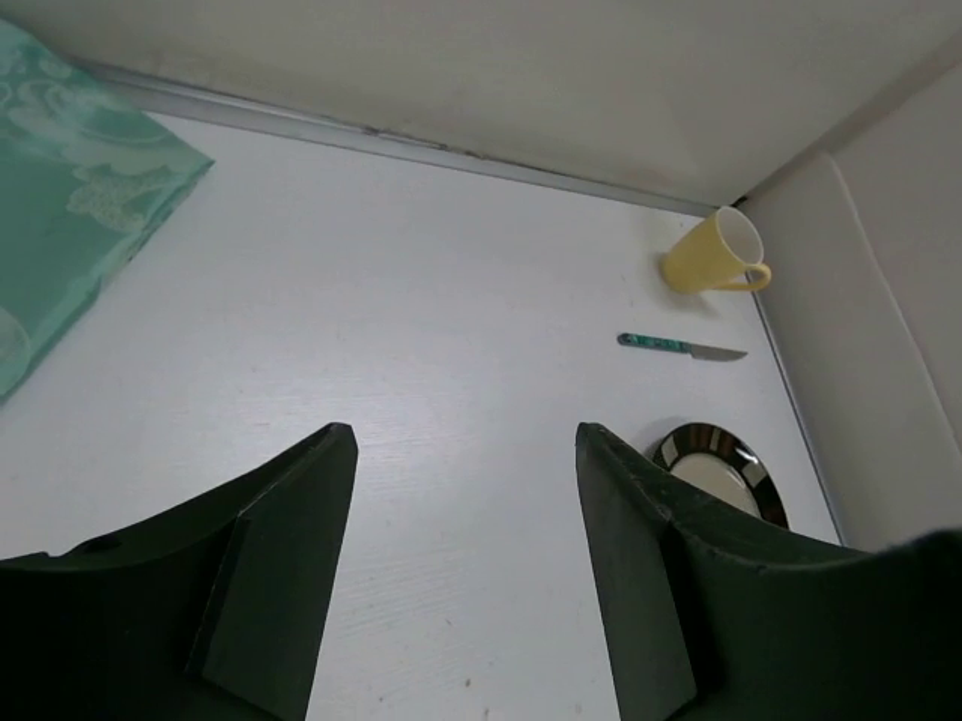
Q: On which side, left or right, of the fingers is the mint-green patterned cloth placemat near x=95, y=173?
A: left
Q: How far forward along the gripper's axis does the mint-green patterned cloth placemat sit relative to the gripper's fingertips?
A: 0.297 metres
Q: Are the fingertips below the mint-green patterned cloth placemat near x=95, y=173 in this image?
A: yes
